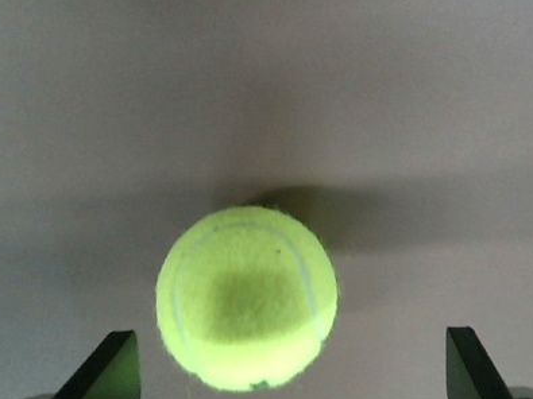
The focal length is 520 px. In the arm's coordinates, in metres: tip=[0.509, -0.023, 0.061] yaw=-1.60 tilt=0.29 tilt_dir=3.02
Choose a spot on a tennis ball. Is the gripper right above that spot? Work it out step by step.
Tennis ball: at (247, 290)
Where the gripper would land: (295, 307)
Error right in the image ≈ -0.016 m
Error up in the image ≈ 0.008 m
Image right, in the arm's axes = (cos(yaw), sin(yaw)) = (cos(-1.60), sin(-1.60)) = (-0.029, -1.000)
Image up, in the arm's axes = (-sin(yaw), cos(yaw)) = (1.000, -0.029)
Move = error right * image right + error up * image up = -0.016 * (-0.029, -1.000) + 0.008 * (1.000, -0.029) = (0.008, 0.016) m
New position = tip + move = (0.509, -0.023) + (0.008, 0.016) = (0.517, -0.007) m
Distance to move = sqrt(0.008^2 + 0.016^2) = 0.018 m
Lined up (within 0.02 m)? 0.018 < 0.02, so yes
